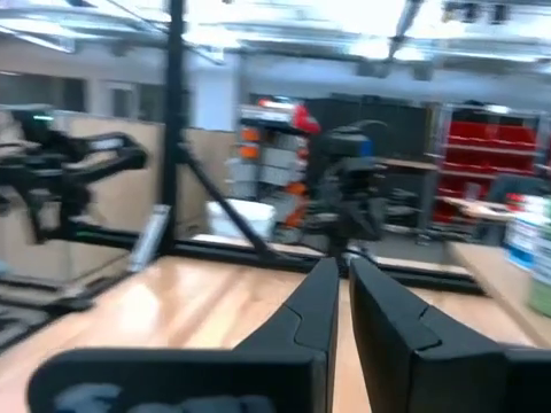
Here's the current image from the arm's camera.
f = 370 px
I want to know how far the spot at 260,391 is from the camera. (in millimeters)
Approximately 35 mm.
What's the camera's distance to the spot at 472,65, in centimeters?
418.9 cm, roughly.
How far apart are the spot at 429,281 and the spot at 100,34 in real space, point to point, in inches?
My estimate is 203.1 in.
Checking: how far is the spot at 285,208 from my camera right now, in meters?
About 3.059 m.
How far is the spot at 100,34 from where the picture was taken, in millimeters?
Somewhere near 4670 mm.
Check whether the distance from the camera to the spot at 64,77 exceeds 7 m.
No.
